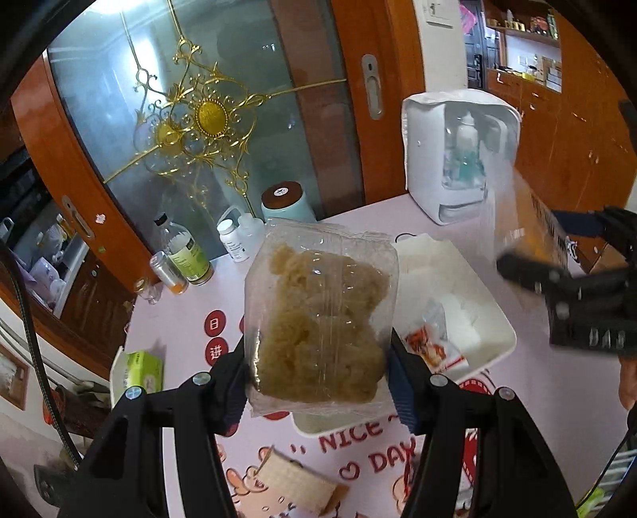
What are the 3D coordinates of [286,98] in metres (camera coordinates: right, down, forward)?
(-0.062, -0.358, 0.418)

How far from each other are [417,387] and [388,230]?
19.93 inches

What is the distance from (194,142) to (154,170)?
0.118m

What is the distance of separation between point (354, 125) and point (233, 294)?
471 mm

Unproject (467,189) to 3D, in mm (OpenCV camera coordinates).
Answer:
(313, -169, 421)

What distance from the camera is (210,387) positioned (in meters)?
0.070

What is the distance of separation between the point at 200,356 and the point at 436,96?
2.196ft

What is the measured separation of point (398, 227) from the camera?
0.541 metres

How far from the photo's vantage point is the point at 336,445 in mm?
285

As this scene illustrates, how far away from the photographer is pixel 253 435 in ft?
1.026

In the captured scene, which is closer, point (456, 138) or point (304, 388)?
point (304, 388)

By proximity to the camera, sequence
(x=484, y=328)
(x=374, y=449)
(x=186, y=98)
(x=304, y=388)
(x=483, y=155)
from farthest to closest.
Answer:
(x=483, y=155)
(x=186, y=98)
(x=484, y=328)
(x=374, y=449)
(x=304, y=388)

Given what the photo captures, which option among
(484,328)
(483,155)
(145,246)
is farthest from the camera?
(145,246)

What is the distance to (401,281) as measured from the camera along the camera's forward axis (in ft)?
1.451

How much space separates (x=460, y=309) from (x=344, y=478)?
0.334 metres

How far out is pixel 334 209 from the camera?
0.660 metres

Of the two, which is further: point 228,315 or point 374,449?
point 228,315

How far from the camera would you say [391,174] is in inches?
23.42

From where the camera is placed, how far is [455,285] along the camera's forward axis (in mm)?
383

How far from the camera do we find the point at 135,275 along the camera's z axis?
57.8 centimetres

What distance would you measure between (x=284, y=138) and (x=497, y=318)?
0.530 metres

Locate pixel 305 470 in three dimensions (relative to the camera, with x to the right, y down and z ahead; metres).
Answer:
(-0.016, 0.282, 0.261)

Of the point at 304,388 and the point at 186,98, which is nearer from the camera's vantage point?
the point at 304,388
